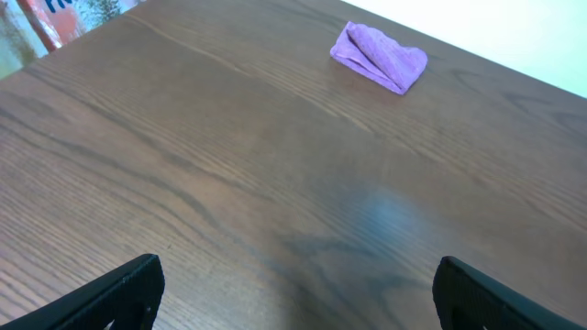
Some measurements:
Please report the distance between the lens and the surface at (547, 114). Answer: 0.545 meters
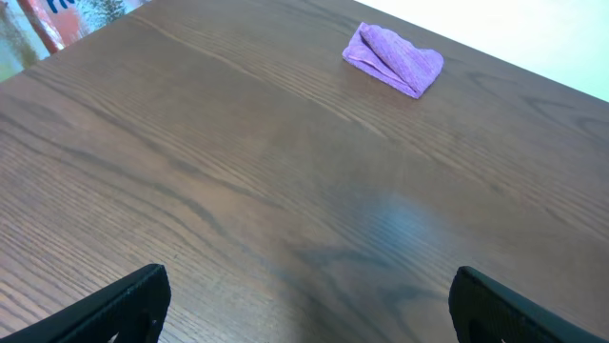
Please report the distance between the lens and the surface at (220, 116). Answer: 0.451 meters
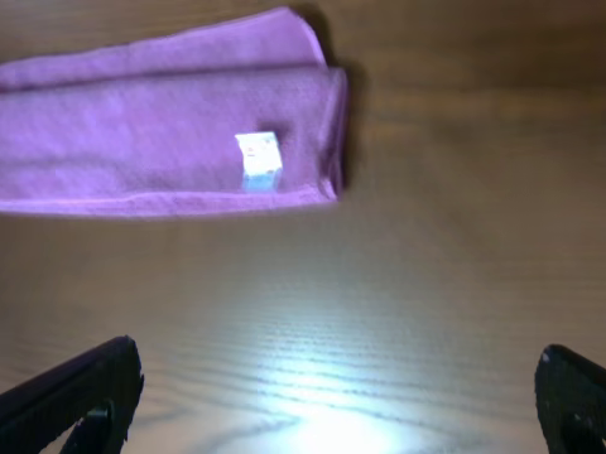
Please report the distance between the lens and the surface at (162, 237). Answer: 0.292 meters
